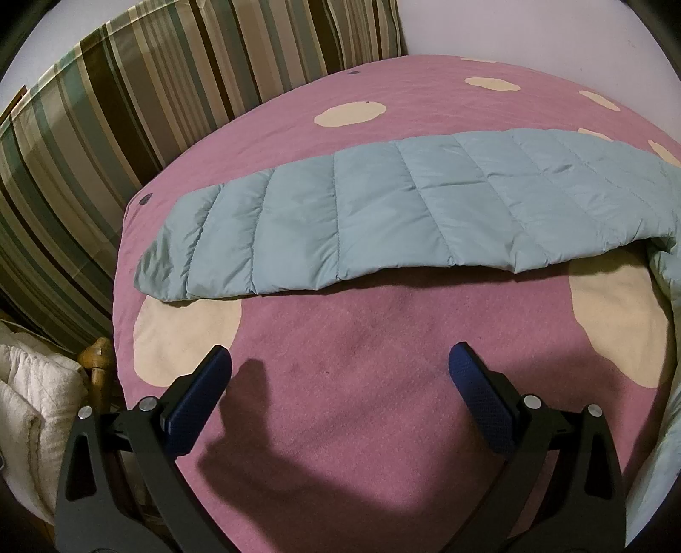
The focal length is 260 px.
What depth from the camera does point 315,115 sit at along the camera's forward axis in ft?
1.08

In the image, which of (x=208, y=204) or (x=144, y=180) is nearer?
(x=208, y=204)

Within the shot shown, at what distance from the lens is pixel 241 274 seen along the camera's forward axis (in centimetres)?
14.1

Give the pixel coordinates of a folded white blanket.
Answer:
[38,404]

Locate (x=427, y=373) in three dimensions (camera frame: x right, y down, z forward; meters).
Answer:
(0.035, 0.038, 0.096)

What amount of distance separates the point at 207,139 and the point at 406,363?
573 millimetres

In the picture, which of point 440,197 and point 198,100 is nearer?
point 440,197

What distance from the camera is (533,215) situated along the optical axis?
116mm

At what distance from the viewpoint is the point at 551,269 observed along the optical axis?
0.10 meters

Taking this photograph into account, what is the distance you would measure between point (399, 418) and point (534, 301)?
0.272 ft

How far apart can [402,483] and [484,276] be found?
0.326 feet

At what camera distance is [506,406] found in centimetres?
6.1

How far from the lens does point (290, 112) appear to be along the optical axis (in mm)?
377

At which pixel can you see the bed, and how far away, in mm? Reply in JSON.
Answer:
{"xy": [383, 106], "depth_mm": 293}

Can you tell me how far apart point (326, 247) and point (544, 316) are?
0.381 ft

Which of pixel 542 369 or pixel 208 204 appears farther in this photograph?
pixel 208 204

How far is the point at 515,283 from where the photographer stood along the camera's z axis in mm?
108

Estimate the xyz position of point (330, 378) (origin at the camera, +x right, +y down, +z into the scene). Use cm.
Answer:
(-0.4, 4.2, 10.4)

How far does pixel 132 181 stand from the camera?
0.42 meters
